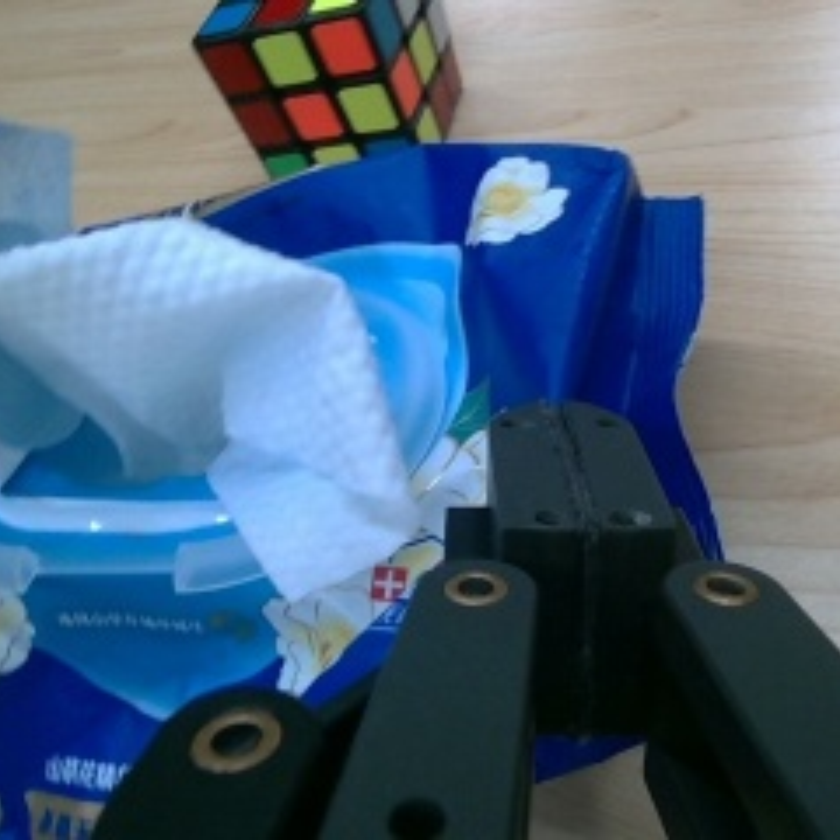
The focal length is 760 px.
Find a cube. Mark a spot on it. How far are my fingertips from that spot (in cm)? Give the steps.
Where the fingertips would meet: at (551, 464), depth ≈ 11.2 cm
Cube: at (337, 78), depth ≈ 21.6 cm
Forward = object depth - fingertip depth = 21.6 - 11.2 = 10.4 cm
Right of the fingertips ≈ -5.2 cm
Down from the fingertips ≈ -10.3 cm
Straight-line distance = √(forward² + right² + down²) = √(10.4² + (-5.2)² + (-10.3)²) = 15.5 cm
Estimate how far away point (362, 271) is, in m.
0.18
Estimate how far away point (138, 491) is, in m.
0.17
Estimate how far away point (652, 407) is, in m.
0.15
